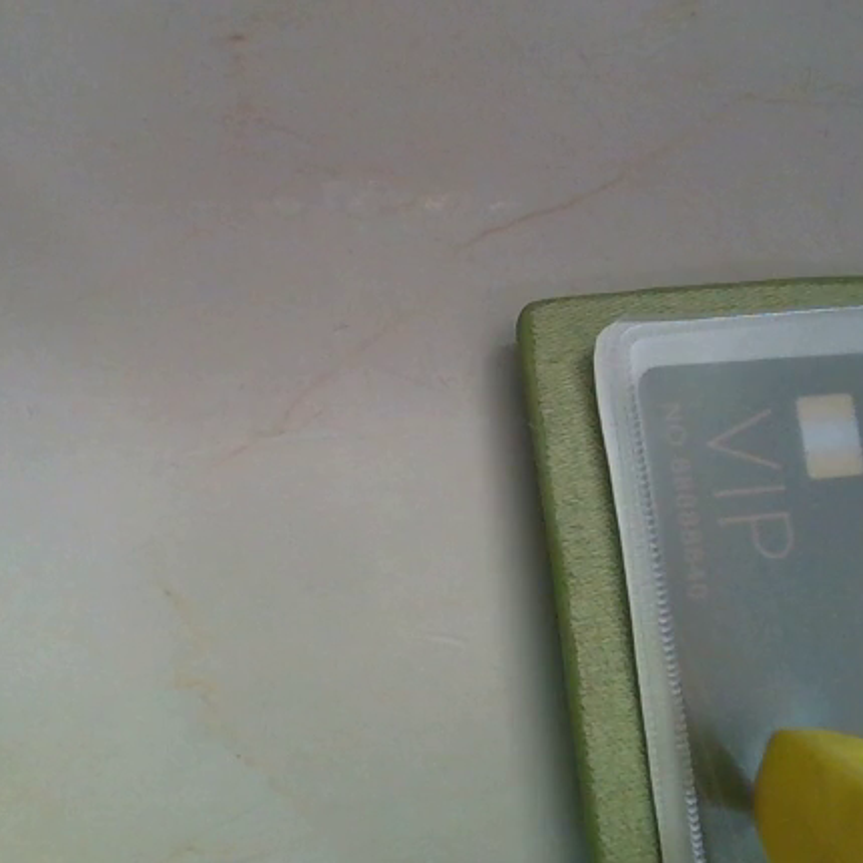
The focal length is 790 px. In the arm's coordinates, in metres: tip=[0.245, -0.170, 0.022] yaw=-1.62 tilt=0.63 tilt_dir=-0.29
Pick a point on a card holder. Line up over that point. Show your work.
Card holder: pixel (556, 603)
Spot straight below the gripper: (349, 762)
Error right in the image ≈ 0.026 m
Error up in the image ≈ 0.019 m
Image right, in the arm's axes = (cos(yaw), sin(yaw)) = (cos(-1.62), sin(-1.62)) = (-0.049, -0.999)
Image up, in the arm's axes = (-sin(yaw), cos(yaw)) = (0.999, -0.049)
Move = error right · image right + error up · image up = 0.026 · (-0.049, -0.999) + 0.019 · (0.999, -0.049) = (0.018, -0.027) m
New position = tip + move = (0.245, -0.170) + (0.018, -0.027) = (0.263, -0.197) m
Length of the move = √(0.018² + (-0.027)²) = 0.032 m
Lined up to begin with (within 0.02 m)? 0.032 ≥ 0.02, so no
